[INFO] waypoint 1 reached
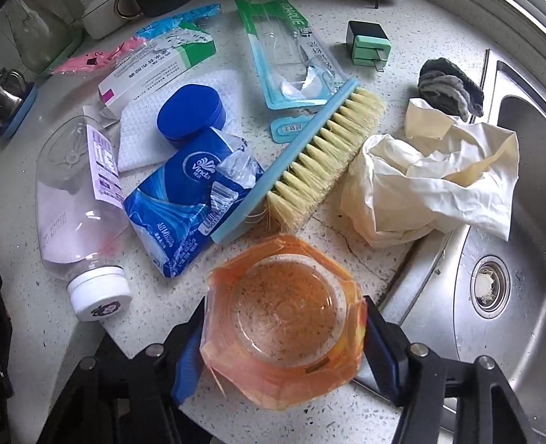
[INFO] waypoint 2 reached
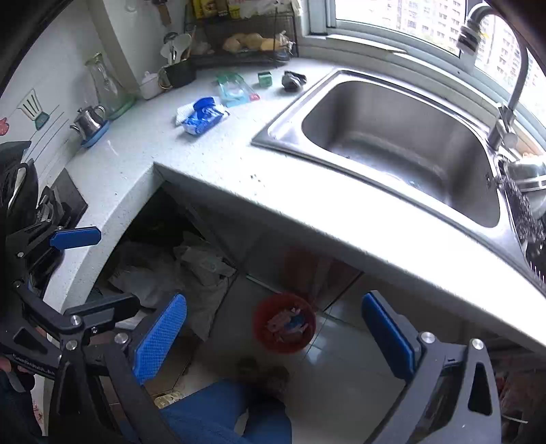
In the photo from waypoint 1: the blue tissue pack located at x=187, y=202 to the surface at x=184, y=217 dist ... 0.3 in.
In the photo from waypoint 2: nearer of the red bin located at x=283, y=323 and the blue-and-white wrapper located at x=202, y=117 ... The blue-and-white wrapper.
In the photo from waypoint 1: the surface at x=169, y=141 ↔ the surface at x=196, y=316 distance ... 4.4 in.
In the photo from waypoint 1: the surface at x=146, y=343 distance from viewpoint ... 5.1 in.
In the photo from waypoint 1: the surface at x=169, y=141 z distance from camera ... 5.8 in.
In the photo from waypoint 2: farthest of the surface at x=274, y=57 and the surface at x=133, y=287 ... The surface at x=133, y=287.
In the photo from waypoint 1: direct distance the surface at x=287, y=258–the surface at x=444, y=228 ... 3.4 in.
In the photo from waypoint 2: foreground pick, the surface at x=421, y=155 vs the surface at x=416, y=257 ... The surface at x=416, y=257.
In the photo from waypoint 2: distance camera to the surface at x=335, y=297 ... 21.8 in.
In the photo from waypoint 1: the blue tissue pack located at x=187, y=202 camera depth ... 5.1 in.
